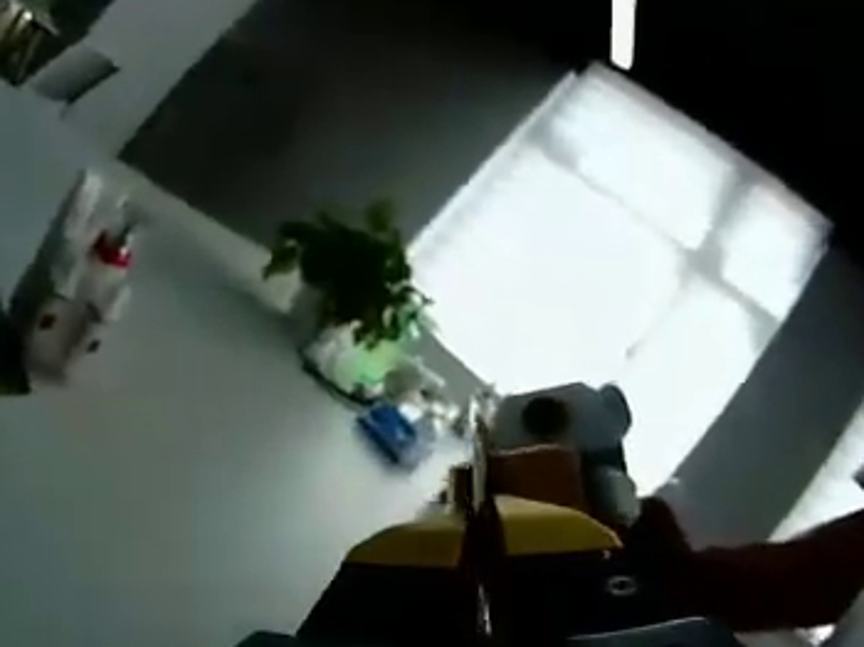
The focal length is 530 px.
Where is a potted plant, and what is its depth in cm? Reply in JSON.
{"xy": [356, 275], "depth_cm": 118.2}
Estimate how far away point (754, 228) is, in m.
2.519
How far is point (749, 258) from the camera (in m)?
2.480
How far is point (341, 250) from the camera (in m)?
1.182
